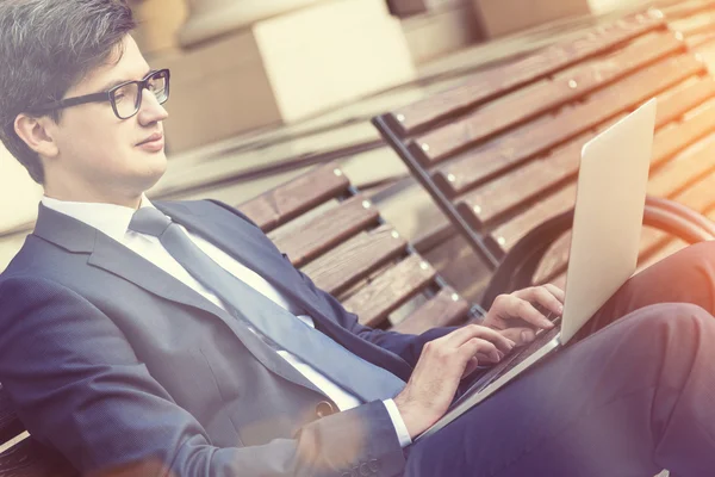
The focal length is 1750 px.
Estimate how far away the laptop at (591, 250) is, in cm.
194.0
